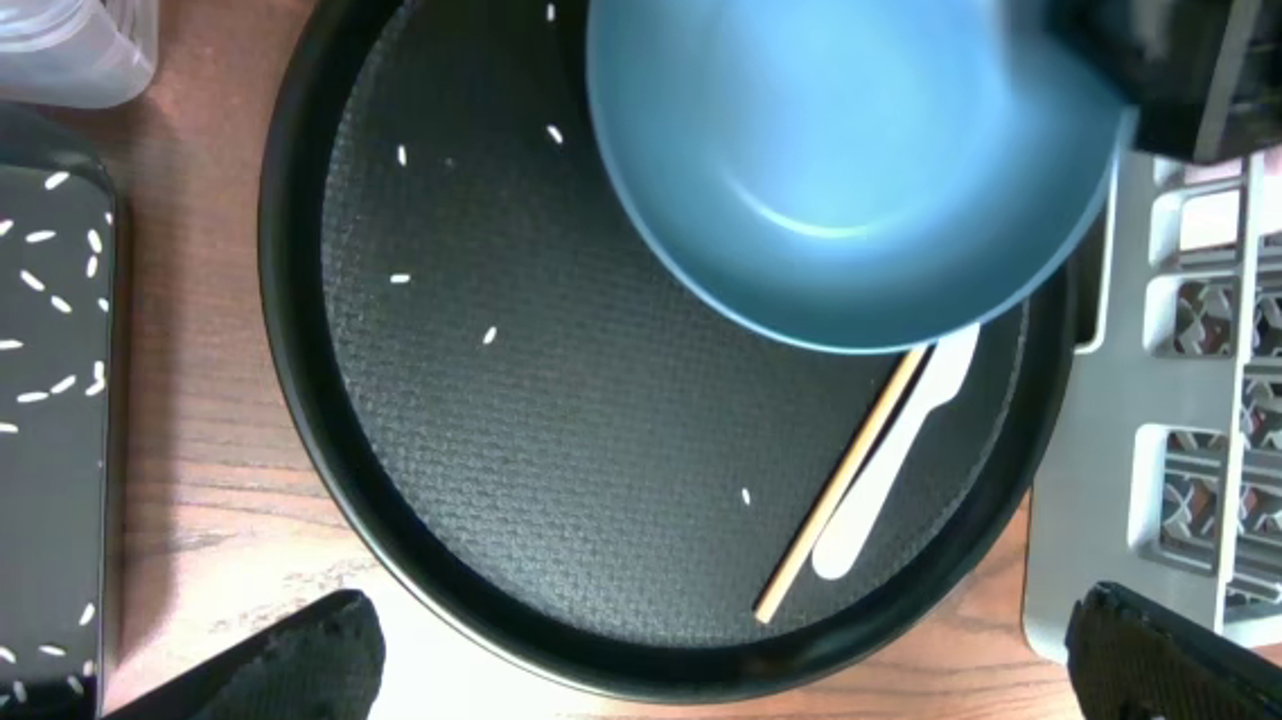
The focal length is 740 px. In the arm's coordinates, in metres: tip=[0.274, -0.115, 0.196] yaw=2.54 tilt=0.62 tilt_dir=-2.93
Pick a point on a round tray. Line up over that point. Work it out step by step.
Round tray: pixel (574, 443)
Where the gripper would land: (490, 443)
Error right in the picture ≈ 0.031 m
Error up in the picture ≈ -0.002 m
Picture right, in the arm's axes = (cos(yaw), sin(yaw)) = (cos(2.54), sin(2.54)) = (-0.824, 0.566)
Picture up, in the arm's axes = (-sin(yaw), cos(yaw)) = (-0.566, -0.824)
Move = error right × picture right + error up × picture up = 0.031 × (-0.824, 0.566) + (-0.002) × (-0.566, -0.824) = (-0.024, 0.019) m
Target = tip + move = (0.274, -0.115) + (-0.024, 0.019) = (0.250, -0.096) m
Length of the move = √((-0.024)² + 0.019²) = 0.031 m
Lined up to begin with (within 0.02 m)? 0.031 ≥ 0.02, so no
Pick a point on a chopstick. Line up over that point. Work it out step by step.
Chopstick: pixel (861, 448)
Where the gripper would land: (490, 443)
Error right in the picture ≈ 0.165 m
Error up in the picture ≈ -0.008 m
Picture right, in the arm's axes = (cos(yaw), sin(yaw)) = (cos(2.54), sin(2.54)) = (-0.824, 0.566)
Picture up, in the arm's axes = (-sin(yaw), cos(yaw)) = (-0.566, -0.824)
Move = error right × picture right + error up × picture up = 0.165 × (-0.824, 0.566) + (-0.008) × (-0.566, -0.824) = (-0.131, 0.100) m
Target = tip + move = (0.274, -0.115) + (-0.131, 0.100) = (0.143, -0.015) m
Length of the move = √((-0.131)² + 0.100²) = 0.165 m
Lined up to begin with (within 0.02 m)? 0.165 ≥ 0.02, so no
